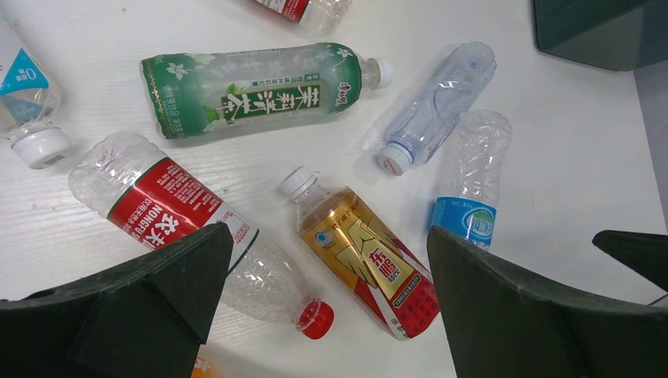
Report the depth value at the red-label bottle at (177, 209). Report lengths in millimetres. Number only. 239
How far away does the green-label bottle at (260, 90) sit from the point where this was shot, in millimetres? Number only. 271
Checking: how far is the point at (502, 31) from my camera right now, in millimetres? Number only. 463
